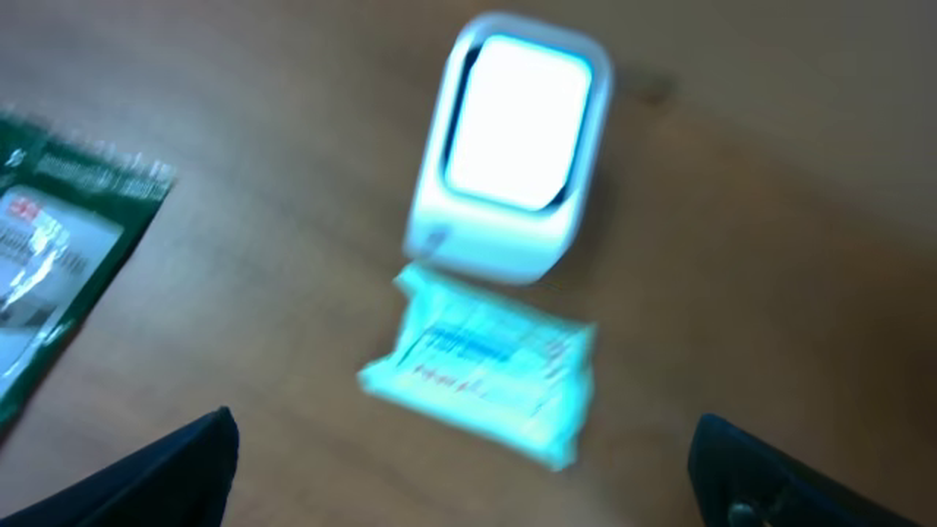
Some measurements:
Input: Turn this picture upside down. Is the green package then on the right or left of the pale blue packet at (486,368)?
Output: right
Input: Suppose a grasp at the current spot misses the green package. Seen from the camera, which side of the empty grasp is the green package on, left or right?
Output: left
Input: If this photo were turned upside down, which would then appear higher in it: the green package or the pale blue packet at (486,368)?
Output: the pale blue packet
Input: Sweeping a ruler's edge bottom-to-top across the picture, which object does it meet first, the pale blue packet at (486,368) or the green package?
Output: the pale blue packet
